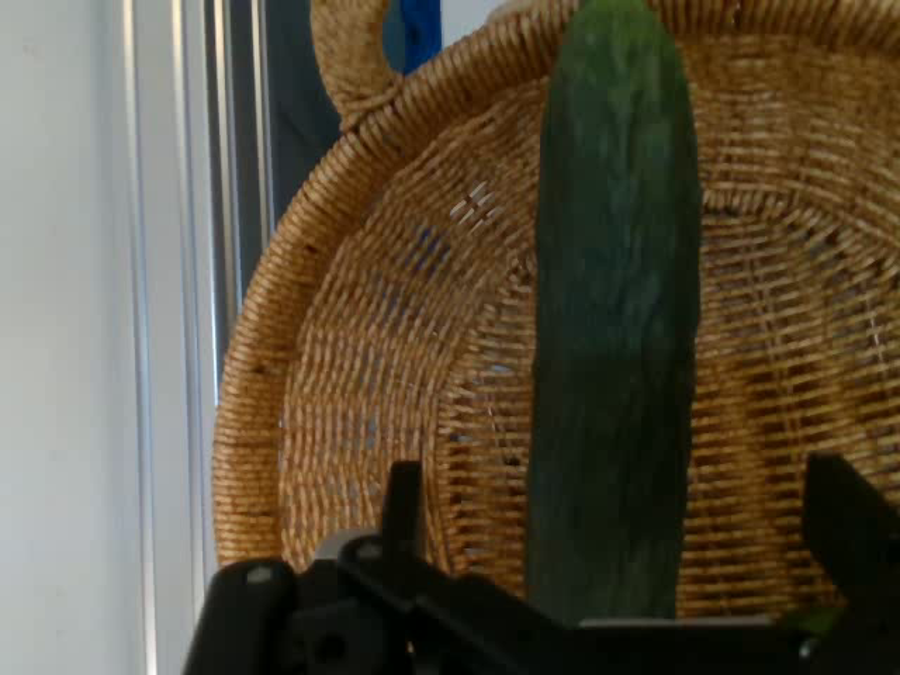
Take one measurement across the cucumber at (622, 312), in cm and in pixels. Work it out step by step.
True span: about 3.7 cm
Edge pixels: (538, 309), (698, 315)
Span in pixels = sqrt((698 - 538)^2 + (315 - 309)^2) = 160 px
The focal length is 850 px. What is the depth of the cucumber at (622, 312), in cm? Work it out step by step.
Distance = focal length * true span / span in pixels = 850 * 3.7 / 160 = 19.7 cm
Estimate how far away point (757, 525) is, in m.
0.259
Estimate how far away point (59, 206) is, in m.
0.403
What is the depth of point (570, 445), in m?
0.197
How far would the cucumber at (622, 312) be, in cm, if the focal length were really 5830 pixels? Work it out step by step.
Distance = focal length * true span / span in pixels = 5830 * 3.7 / 160 = 134.8 cm
